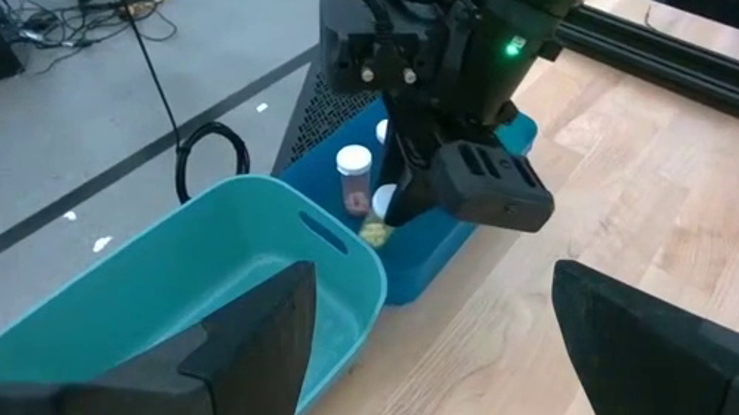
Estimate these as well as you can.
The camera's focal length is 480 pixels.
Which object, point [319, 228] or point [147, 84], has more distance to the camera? point [147, 84]
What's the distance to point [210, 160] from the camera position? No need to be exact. approximately 158 cm
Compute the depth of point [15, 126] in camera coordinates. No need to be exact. approximately 177 cm
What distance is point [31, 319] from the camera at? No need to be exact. approximately 27 cm
